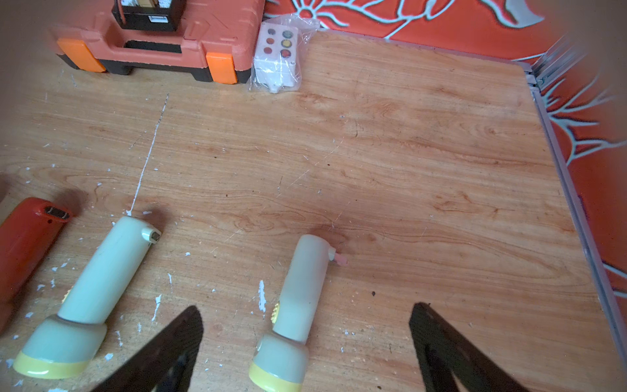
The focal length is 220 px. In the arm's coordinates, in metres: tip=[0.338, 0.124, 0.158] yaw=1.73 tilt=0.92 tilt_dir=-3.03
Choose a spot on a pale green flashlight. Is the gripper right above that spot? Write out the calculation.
Pale green flashlight: pixel (101, 288)
Going straight down, the gripper lands at: (300, 310)
Error right in the image ~ -0.177 m
Error up in the image ~ 0.014 m
Image right, in the arm's axes = (cos(yaw), sin(yaw)) = (cos(1.73), sin(1.73)) = (-0.159, 0.987)
Image up, in the arm's axes = (-sin(yaw), cos(yaw)) = (-0.987, -0.159)
Move = error right * image right + error up * image up = -0.177 * (-0.159, 0.987) + 0.014 * (-0.987, -0.159) = (0.014, -0.177) m
Target = tip + move = (0.338, 0.124) + (0.014, -0.177) = (0.352, -0.053) m
Length of the move = sqrt(0.014**2 + (-0.177)**2) = 0.178 m
Lined up (within 0.02 m)? 0.178 >= 0.02, so no
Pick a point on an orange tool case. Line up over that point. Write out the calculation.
Orange tool case: pixel (163, 44)
Going straight down, the gripper lands at: (300, 310)
Error right in the image ~ -0.199 m
Error up in the image ~ 0.306 m
Image right, in the arm's axes = (cos(yaw), sin(yaw)) = (cos(1.73), sin(1.73)) = (-0.159, 0.987)
Image up, in the arm's axes = (-sin(yaw), cos(yaw)) = (-0.987, -0.159)
Move = error right * image right + error up * image up = -0.199 * (-0.159, 0.987) + 0.306 * (-0.987, -0.159) = (-0.270, -0.245) m
Target = tip + move = (0.338, 0.124) + (-0.270, -0.245) = (0.068, -0.121) m
Length of the move = sqrt((-0.270)**2 + (-0.245)**2) = 0.365 m
Lined up already (within 0.02 m)? 0.365 >= 0.02, so no
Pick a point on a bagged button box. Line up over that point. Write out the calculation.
Bagged button box: pixel (278, 57)
Going straight down, the gripper lands at: (300, 310)
Error right in the image ~ -0.039 m
Error up in the image ~ 0.296 m
Image right, in the arm's axes = (cos(yaw), sin(yaw)) = (cos(1.73), sin(1.73)) = (-0.159, 0.987)
Image up, in the arm's axes = (-sin(yaw), cos(yaw)) = (-0.987, -0.159)
Move = error right * image right + error up * image up = -0.039 * (-0.159, 0.987) + 0.296 * (-0.987, -0.159) = (-0.286, -0.086) m
Target = tip + move = (0.338, 0.124) + (-0.286, -0.086) = (0.052, 0.038) m
Length of the move = sqrt((-0.286)**2 + (-0.086)**2) = 0.299 m
Lined up already (within 0.02 m)? 0.299 >= 0.02, so no
